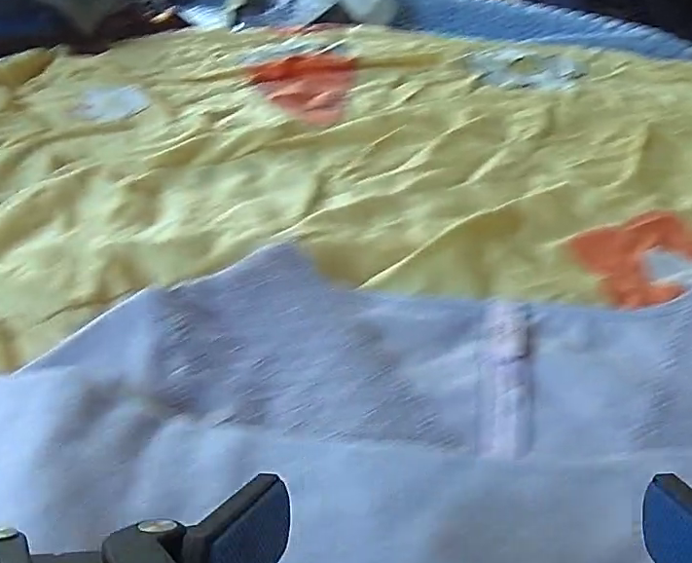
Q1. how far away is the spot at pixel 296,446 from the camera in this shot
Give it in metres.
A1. 0.22m

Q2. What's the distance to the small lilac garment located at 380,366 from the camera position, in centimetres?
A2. 25cm

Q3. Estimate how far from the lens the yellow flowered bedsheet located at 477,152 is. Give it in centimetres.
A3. 42cm

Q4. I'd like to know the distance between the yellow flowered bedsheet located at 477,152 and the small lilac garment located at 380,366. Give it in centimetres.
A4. 21cm

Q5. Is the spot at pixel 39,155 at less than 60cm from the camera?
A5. yes

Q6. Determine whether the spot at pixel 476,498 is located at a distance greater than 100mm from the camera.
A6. yes

